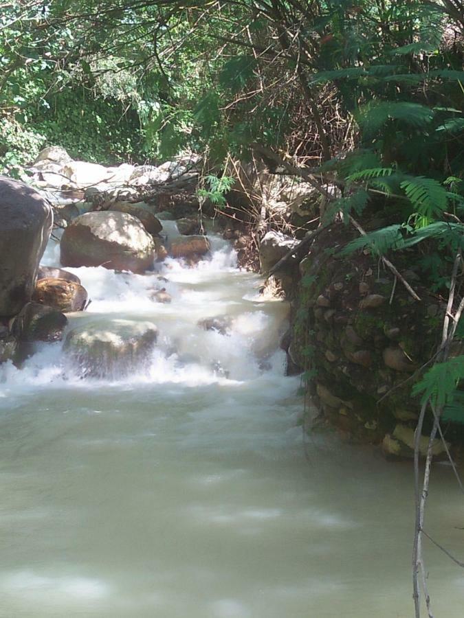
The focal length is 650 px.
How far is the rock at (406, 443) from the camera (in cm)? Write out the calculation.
Edges: (382, 442), (444, 448)
Actual size: about 37.1 cm
Size in pixels = sqrt((444 - 382)^2 + (448 - 442)^2) = 62 px
Depth = focal length * actual size / size in pixels = 650 * 37.1 / 62 = 389.0 cm
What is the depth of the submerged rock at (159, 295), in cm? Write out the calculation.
Edges: (150, 297), (171, 297)
Actual size: about 27.2 cm
Size in pixels = 171 - 150 = 21 px
Depth = focal length * actual size / size in pixels = 650 * 27.2 / 21 = 841.9 cm
